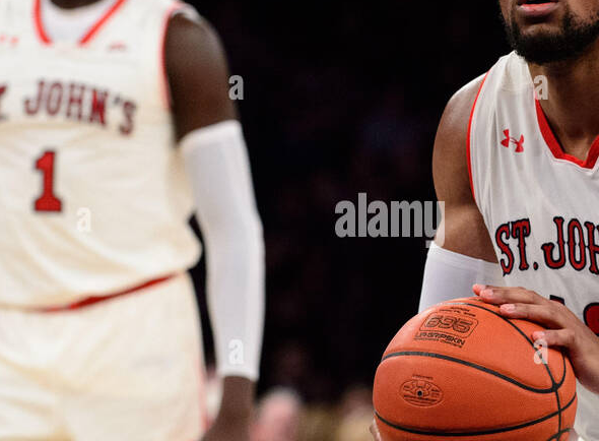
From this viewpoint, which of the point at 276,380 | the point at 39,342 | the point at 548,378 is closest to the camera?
the point at 548,378

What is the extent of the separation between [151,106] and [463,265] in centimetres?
140

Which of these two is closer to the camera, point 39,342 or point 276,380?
point 39,342

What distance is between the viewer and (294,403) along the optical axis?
5.71m

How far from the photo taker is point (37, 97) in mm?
4249

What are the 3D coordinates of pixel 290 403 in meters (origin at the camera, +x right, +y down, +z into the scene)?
(-0.03, 0.68, 5.68)

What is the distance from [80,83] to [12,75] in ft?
0.63

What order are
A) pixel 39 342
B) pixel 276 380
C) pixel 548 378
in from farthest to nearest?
pixel 276 380
pixel 39 342
pixel 548 378

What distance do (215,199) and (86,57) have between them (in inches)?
21.2

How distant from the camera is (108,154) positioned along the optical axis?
13.9 feet

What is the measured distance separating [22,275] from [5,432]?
0.43 meters

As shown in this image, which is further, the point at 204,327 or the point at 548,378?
the point at 204,327

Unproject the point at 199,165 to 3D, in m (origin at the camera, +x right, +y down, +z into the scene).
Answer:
(-0.27, -0.15, 4.20)

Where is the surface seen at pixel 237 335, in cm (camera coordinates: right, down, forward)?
(-17, 31, 411)

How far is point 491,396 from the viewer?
98.6 inches

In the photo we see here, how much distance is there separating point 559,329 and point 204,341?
537 cm

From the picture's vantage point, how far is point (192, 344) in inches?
166

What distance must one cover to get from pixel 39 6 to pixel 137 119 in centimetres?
49

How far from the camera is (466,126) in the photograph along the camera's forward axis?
3.09 meters

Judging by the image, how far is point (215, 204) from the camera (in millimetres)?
4188

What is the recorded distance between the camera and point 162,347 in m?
4.14

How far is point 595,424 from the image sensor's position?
9.55 feet
